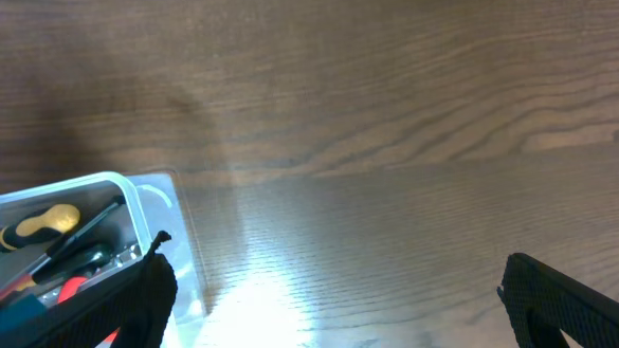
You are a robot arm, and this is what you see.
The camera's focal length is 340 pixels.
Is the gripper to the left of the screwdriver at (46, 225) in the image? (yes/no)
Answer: no
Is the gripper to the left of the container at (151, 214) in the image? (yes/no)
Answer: no
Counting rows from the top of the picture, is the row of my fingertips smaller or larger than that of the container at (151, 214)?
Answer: larger
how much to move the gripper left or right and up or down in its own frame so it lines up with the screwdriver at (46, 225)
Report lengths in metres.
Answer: left: 0.270, down: 0.118
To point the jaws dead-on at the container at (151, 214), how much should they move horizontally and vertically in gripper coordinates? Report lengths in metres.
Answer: left: 0.189, down: 0.128
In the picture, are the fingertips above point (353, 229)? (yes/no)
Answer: no
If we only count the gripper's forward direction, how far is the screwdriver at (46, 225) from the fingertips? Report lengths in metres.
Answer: 0.186
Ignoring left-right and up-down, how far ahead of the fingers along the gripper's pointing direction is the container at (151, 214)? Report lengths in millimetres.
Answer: 220
